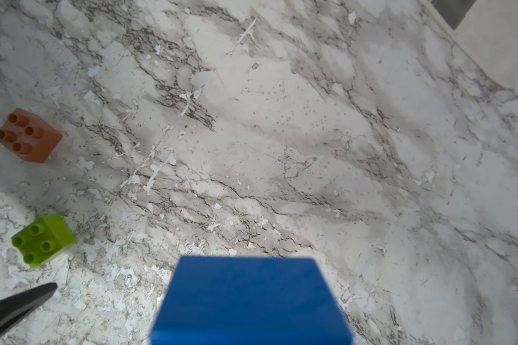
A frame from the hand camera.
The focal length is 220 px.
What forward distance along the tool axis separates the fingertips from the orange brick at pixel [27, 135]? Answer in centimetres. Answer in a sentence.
Looking down the gripper's axis, the fingertips are behind the orange brick at pixel [27, 135] by 11.7 centimetres.
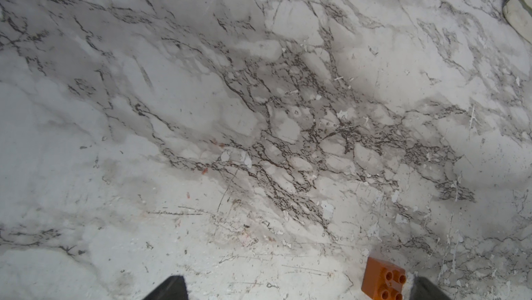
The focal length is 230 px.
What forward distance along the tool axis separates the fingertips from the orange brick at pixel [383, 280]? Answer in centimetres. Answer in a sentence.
Looking down the gripper's axis, the fingertips are behind the orange brick at pixel [383, 280] by 8.0 centimetres.
